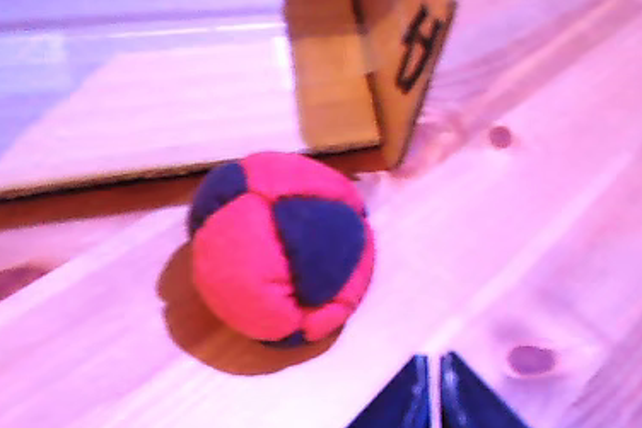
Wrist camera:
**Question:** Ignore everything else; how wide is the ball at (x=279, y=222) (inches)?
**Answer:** 2 in, roughly.

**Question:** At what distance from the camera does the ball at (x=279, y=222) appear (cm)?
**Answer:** About 20 cm from the camera.

